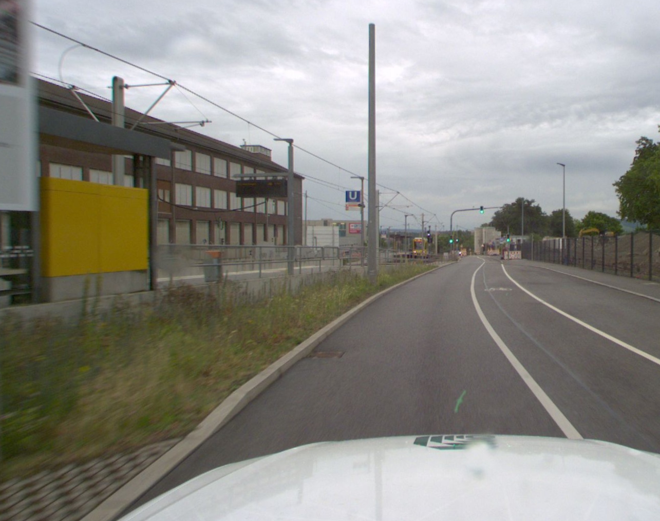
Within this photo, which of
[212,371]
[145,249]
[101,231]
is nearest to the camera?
[212,371]

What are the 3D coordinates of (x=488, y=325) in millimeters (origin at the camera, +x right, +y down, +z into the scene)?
(3048, 1251, 9148)

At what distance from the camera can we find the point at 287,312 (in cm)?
1031

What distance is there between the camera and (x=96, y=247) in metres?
9.86

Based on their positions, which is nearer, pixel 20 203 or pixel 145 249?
pixel 20 203

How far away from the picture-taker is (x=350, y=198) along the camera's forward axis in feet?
76.9

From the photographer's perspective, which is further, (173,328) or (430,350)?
(173,328)

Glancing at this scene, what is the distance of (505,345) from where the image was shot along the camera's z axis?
7.28 metres

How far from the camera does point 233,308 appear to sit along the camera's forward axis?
1032 centimetres

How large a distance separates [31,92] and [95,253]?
5730 millimetres

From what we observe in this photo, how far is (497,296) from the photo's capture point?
569 inches

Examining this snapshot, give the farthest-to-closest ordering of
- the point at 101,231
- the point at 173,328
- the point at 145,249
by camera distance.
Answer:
the point at 145,249 → the point at 101,231 → the point at 173,328

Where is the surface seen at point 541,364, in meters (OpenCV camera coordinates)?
(2.69, 1.33, 5.92)

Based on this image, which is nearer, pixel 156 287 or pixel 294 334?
pixel 294 334

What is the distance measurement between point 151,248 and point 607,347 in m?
8.85

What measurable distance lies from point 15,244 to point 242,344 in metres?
46.9

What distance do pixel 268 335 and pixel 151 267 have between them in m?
3.58

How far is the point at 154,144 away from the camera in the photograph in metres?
11.0

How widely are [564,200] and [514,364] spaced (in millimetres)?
35766

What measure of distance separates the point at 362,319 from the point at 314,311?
3.46 ft

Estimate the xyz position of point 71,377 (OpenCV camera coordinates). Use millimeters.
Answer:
(-2243, 1041, 5263)

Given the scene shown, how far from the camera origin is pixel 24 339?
20.8ft

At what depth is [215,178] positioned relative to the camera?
73.8 metres
